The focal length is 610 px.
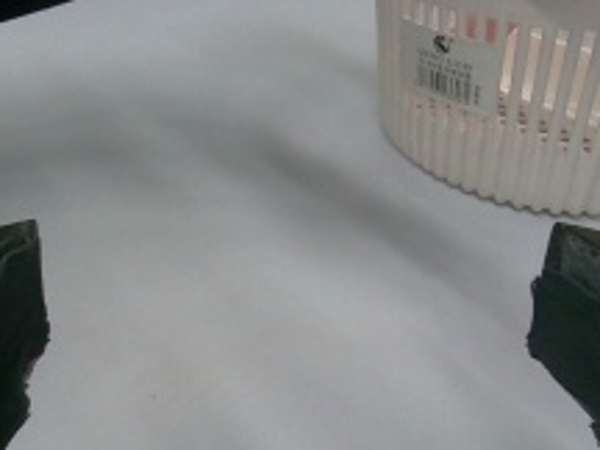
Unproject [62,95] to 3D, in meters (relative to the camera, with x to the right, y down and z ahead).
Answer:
(-0.162, -0.088, 0.395)

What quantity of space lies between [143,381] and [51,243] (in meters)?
0.10

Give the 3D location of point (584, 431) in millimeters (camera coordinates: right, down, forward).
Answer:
(83, 61, 190)

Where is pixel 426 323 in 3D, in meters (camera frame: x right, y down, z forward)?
(0.045, 0.036, 0.225)

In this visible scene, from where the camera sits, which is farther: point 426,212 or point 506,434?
point 426,212

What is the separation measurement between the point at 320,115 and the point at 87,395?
0.681 feet

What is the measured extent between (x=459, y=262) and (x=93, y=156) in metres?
0.20

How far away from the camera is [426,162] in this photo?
0.29m

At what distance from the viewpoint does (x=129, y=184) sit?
1.004ft

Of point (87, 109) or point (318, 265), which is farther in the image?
point (87, 109)

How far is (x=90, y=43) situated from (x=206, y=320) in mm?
325

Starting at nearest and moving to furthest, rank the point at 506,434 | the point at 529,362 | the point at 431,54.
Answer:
the point at 506,434, the point at 529,362, the point at 431,54

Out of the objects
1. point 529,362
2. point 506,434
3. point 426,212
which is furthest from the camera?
point 426,212

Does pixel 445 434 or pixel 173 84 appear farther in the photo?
pixel 173 84

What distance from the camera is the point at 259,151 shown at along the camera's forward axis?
1.061 feet

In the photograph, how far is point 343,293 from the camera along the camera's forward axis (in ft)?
0.78

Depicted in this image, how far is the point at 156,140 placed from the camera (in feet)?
1.11

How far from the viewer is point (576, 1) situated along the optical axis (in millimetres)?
205

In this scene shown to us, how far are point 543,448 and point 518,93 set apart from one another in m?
0.12

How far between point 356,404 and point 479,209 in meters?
0.11

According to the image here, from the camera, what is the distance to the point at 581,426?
19.1 cm

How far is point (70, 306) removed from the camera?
0.786ft

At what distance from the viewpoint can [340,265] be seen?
25.1 cm
